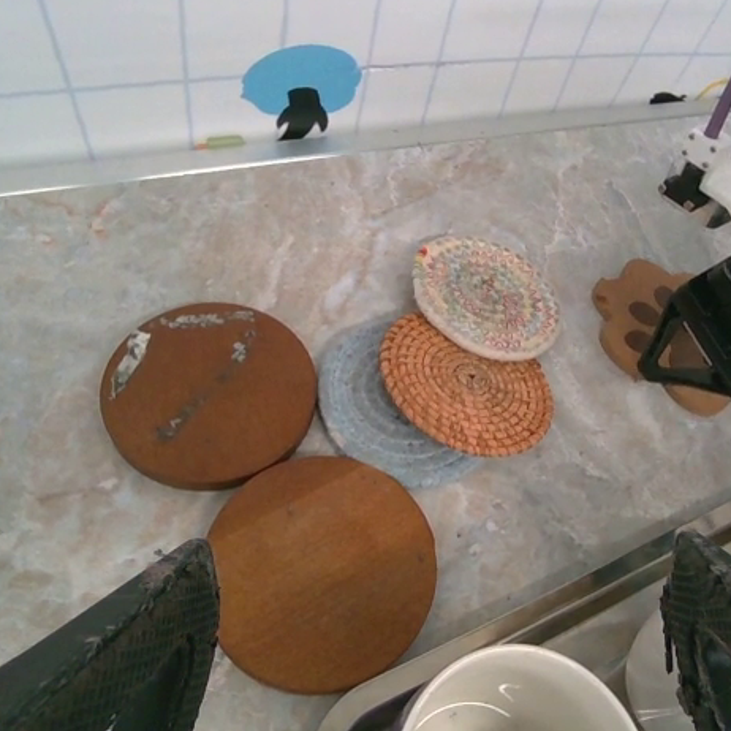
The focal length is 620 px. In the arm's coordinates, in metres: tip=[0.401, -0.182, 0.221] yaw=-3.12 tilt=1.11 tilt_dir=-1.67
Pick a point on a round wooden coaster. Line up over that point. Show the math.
Round wooden coaster: pixel (320, 567)
Going straight down, the gripper lands at: (329, 710)
Error right in the image ≈ -0.010 m
Error up in the image ≈ 0.058 m
Image right, in the arm's axes = (cos(yaw), sin(yaw)) = (cos(-3.12), sin(-3.12)) = (-1.000, -0.022)
Image up, in the arm's axes = (-sin(yaw), cos(yaw)) = (0.022, -1.000)
Move = error right × image right + error up × image up = -0.010 × (-1.000, -0.022) + 0.058 × (0.022, -1.000) = (0.011, -0.058) m
Goal = tip + move = (0.401, -0.182) + (0.011, -0.058) = (0.412, -0.240) m
Length of the move = √(0.011² + (-0.058)²) = 0.059 m
Lined up already (within 0.02 m)? 0.059 ≥ 0.02, so no
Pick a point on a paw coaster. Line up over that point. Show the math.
Paw coaster: pixel (625, 303)
Going straight down, the gripper lands at: (329, 710)
Error right in the image ≈ 0.183 m
Error up in the image ≈ 0.251 m
Image right, in the arm's axes = (cos(yaw), sin(yaw)) = (cos(-3.12), sin(-3.12)) = (-1.000, -0.022)
Image up, in the arm's axes = (-sin(yaw), cos(yaw)) = (0.022, -1.000)
Move = error right × image right + error up × image up = 0.183 × (-1.000, -0.022) + 0.251 × (0.022, -1.000) = (-0.177, -0.255) m
Goal = tip + move = (0.401, -0.182) + (-0.177, -0.255) = (0.224, -0.437) m
Length of the move = √((-0.177)² + (-0.255)²) = 0.310 m
Lined up already (within 0.02 m)? 0.310 ≥ 0.02, so no
